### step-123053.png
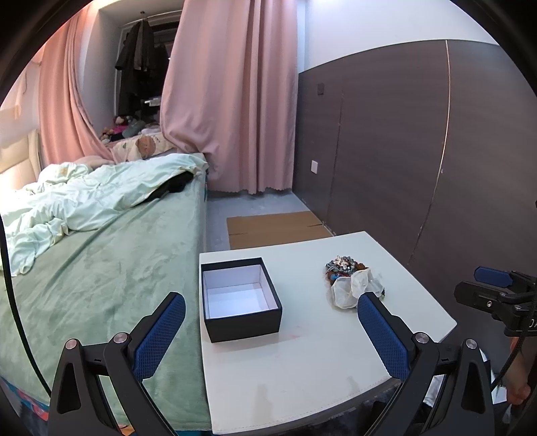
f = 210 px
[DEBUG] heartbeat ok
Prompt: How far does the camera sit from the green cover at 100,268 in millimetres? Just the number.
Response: 362

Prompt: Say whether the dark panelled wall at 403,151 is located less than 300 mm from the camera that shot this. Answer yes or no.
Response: no

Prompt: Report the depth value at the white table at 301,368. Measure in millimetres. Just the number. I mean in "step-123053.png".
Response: 233

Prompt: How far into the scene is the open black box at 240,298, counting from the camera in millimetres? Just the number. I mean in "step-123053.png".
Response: 340

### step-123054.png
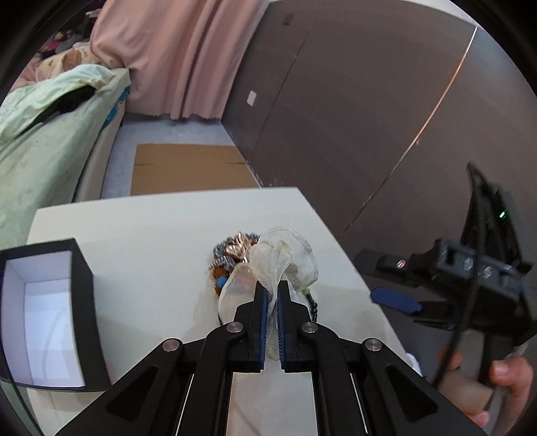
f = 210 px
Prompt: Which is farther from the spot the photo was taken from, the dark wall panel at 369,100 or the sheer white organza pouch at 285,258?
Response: dark wall panel

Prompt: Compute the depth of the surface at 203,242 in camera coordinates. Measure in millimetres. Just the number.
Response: 228

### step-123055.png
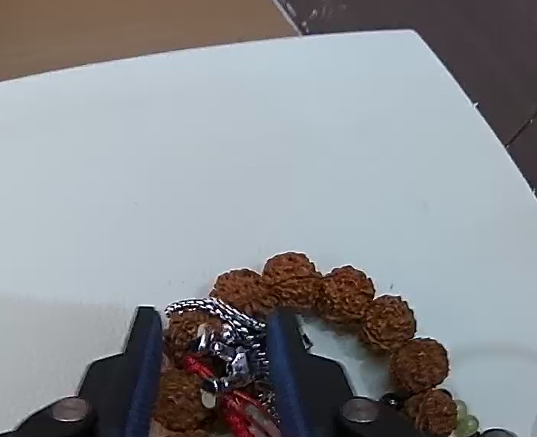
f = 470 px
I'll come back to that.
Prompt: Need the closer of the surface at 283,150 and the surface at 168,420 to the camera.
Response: surface at 168,420

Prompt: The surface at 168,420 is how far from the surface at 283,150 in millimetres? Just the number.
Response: 108

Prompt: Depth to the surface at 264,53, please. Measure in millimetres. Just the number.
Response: 206

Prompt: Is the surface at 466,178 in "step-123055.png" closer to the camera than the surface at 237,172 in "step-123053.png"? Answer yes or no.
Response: yes

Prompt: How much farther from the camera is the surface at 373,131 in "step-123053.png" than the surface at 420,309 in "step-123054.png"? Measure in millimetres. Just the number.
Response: 690

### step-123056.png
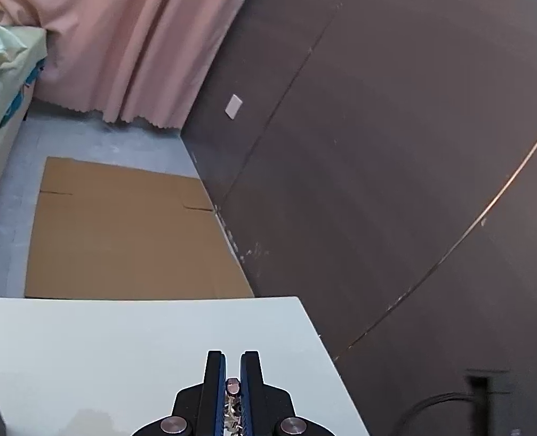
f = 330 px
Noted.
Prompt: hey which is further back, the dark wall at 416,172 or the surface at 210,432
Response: dark wall at 416,172

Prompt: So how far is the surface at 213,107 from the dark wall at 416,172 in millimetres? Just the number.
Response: 1051

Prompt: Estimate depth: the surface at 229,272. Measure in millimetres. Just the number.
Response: 1069

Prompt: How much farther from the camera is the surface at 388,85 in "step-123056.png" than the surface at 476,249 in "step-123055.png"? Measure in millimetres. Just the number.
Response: 563

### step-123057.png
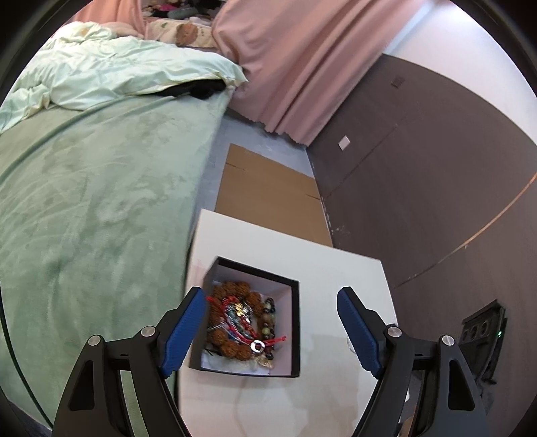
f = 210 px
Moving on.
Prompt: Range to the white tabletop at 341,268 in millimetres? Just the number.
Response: 390

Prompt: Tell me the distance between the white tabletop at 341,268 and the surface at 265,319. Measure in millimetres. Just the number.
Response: 230

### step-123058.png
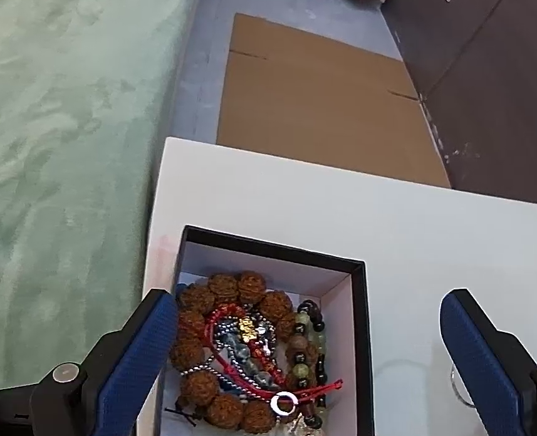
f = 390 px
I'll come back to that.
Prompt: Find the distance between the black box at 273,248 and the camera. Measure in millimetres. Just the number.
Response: 207

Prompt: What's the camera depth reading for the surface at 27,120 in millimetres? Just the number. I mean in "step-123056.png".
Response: 1174

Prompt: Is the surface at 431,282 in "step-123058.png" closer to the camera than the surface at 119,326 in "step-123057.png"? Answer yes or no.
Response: no

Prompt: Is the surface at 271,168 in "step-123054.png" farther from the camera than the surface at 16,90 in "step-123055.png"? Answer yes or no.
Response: yes

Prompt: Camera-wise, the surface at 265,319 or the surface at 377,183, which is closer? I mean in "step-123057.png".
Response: surface at 265,319

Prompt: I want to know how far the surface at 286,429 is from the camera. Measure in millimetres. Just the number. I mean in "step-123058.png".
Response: 194

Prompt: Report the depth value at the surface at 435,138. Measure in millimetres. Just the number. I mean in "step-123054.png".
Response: 386

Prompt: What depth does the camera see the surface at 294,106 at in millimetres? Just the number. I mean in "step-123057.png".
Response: 1340

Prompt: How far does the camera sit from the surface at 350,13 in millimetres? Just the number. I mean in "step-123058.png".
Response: 1455

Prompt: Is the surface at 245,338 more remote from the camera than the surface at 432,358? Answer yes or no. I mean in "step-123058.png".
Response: no

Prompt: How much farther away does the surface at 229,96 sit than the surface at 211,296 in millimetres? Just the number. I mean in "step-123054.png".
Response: 1177

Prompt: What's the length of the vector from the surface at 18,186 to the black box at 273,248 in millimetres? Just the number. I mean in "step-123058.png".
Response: 186

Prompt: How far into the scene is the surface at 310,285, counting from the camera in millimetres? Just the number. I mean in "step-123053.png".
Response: 377

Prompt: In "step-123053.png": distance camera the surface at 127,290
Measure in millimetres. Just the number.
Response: 325

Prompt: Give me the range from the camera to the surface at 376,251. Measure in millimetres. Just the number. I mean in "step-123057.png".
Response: 880

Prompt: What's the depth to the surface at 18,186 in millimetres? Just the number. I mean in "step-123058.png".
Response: 233

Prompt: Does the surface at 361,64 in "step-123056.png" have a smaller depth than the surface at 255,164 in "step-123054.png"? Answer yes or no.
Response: yes

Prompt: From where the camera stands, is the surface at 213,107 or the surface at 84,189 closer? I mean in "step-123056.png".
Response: surface at 84,189

